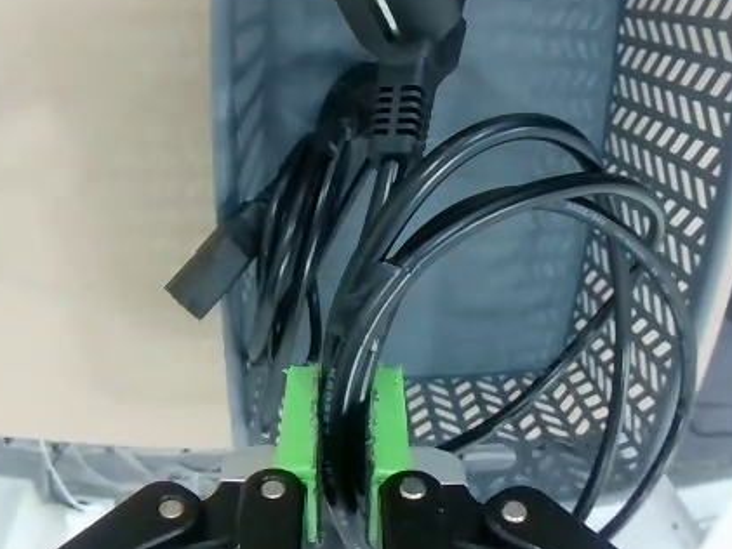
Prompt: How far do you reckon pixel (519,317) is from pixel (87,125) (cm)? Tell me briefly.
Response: About 29.2 centimetres.

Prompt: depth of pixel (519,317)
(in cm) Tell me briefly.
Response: Roughly 40.5 centimetres from the viewpoint.

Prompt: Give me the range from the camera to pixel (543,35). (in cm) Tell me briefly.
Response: It's about 32.8 centimetres away.

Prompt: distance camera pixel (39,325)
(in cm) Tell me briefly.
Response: That's 38.2 centimetres.

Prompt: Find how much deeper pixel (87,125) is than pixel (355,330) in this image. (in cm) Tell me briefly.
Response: It's 19.4 centimetres deeper.

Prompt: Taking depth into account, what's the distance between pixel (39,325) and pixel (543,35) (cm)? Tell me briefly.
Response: ~36.4 centimetres

